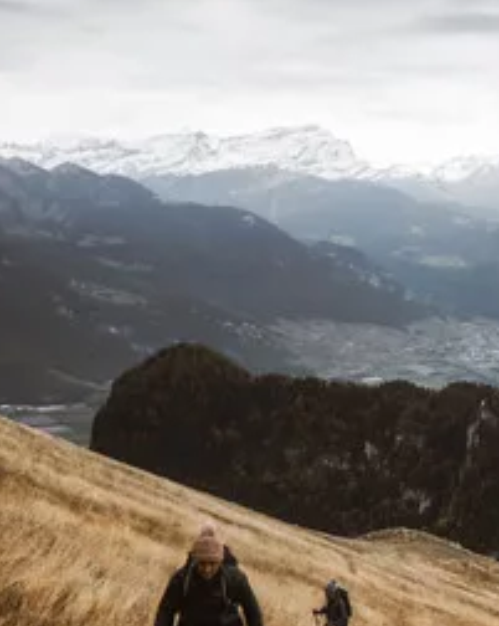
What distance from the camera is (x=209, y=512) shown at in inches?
1725

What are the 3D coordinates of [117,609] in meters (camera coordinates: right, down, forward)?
(-1.56, 3.64, 11.41)

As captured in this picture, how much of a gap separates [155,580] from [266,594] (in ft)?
21.0

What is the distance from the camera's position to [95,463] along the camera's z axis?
45.2 meters

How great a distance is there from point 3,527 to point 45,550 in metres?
0.94

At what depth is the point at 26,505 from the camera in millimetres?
24494

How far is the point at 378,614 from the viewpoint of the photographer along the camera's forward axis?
29895 millimetres

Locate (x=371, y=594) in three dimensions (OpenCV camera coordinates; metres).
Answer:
(4.69, 10.90, 34.65)

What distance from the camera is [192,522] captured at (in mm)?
35005

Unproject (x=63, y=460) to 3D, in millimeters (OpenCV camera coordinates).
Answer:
(-7709, 6391, 40476)

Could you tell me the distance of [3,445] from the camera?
36675 millimetres

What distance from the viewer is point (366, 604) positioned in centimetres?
3146

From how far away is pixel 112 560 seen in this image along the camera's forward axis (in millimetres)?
17931

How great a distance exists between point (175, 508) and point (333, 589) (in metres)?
18.9

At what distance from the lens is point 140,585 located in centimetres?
1474
